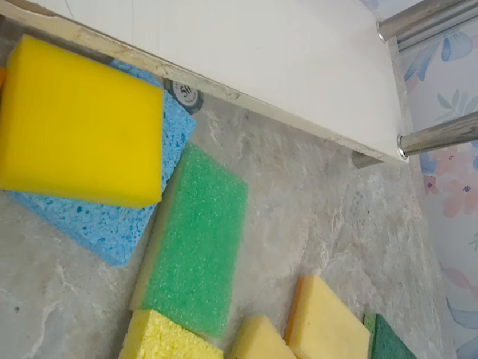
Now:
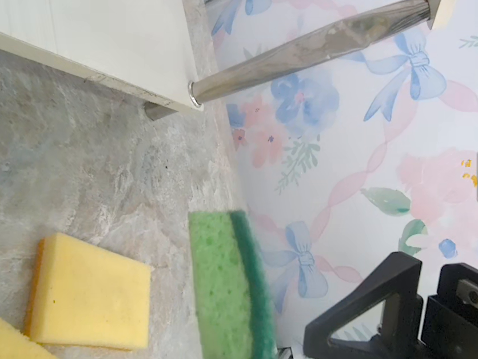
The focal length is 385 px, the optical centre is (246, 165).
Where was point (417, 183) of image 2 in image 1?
out of view
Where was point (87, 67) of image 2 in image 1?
[331, 131]
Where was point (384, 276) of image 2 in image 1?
moved
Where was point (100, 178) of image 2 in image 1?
[322, 219]
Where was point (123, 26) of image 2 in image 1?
[352, 93]
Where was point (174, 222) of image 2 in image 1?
[374, 264]
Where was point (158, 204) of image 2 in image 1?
[362, 245]
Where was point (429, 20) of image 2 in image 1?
out of view
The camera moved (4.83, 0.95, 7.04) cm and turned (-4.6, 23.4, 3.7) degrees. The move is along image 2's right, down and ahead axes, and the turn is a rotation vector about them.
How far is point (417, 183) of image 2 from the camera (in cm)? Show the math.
In image 1: out of view, so can't triangulate
Estimated depth ≈ 70.2 cm
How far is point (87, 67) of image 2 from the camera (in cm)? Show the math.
In image 1: (331, 131)
Lens distortion: small, but non-square pixels can throw off triangulation
Estimated depth ≈ 29.5 cm
